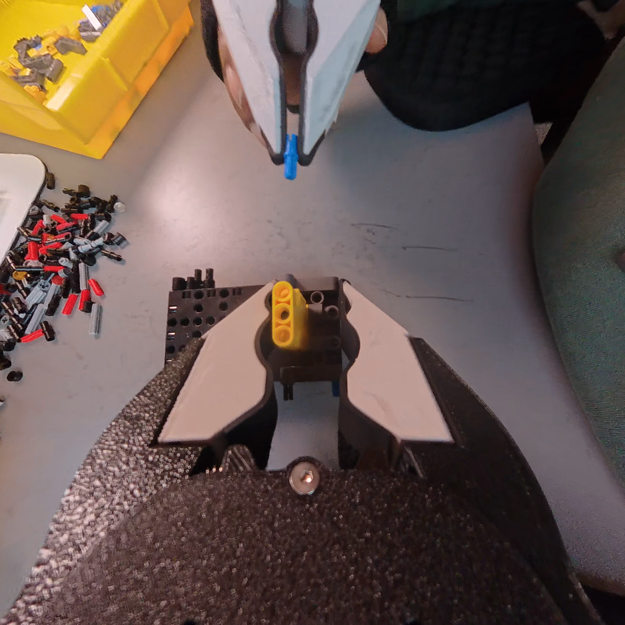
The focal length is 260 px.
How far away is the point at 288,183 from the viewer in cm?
21.3

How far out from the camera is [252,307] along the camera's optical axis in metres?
0.111

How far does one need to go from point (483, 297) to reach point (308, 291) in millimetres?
118

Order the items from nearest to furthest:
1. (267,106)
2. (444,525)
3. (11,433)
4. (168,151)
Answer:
(444,525)
(267,106)
(11,433)
(168,151)

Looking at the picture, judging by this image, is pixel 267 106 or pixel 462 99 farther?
pixel 462 99

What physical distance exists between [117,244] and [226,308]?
0.415 feet

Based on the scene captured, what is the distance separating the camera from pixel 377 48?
125 millimetres

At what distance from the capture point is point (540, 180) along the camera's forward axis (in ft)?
0.569

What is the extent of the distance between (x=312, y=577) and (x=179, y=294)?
6.11 inches

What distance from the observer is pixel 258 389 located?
0.247 feet

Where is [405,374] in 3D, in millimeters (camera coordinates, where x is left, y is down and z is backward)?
(-29, 19, -81)

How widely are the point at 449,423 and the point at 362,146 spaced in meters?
0.222

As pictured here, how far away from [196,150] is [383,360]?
0.823ft

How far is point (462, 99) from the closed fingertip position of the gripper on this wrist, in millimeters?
189

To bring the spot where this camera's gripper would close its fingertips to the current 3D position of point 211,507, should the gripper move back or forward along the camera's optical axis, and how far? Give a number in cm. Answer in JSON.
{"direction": "back", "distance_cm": 10.5}

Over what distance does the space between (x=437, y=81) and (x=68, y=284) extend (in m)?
0.324

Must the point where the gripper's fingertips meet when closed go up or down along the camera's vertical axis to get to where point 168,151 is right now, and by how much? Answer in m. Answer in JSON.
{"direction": "up", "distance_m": 0.130}

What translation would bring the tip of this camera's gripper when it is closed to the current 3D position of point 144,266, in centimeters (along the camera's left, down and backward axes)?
(13.2, -2.2, -5.2)

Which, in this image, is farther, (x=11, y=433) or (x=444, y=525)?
(x=11, y=433)

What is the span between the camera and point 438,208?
0.635ft

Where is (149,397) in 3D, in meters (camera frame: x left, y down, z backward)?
(0.045, 0.024, -0.073)

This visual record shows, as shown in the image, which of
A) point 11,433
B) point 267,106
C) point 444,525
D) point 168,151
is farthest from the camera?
point 168,151

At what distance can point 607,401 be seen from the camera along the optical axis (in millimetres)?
131

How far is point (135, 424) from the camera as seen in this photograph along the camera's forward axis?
66 millimetres

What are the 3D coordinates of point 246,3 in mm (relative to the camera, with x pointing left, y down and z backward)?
(23, -109, -93)

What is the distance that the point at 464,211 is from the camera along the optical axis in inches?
7.50

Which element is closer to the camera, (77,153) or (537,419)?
(537,419)
